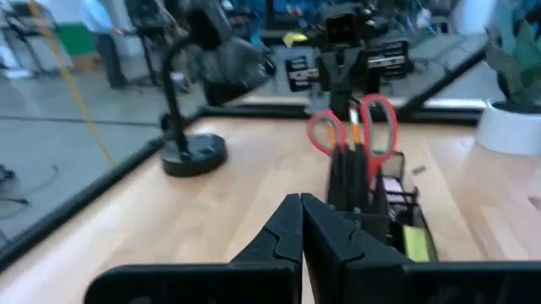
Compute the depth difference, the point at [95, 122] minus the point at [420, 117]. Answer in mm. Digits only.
2680
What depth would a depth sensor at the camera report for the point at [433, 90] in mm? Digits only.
573
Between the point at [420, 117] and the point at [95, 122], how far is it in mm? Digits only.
3660
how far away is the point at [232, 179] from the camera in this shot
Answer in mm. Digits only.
477
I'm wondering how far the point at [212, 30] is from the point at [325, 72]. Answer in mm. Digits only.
176
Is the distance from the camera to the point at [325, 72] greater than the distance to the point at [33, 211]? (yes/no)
No.
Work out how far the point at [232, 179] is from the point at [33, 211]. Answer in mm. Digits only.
2066
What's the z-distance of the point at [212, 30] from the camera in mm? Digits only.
399
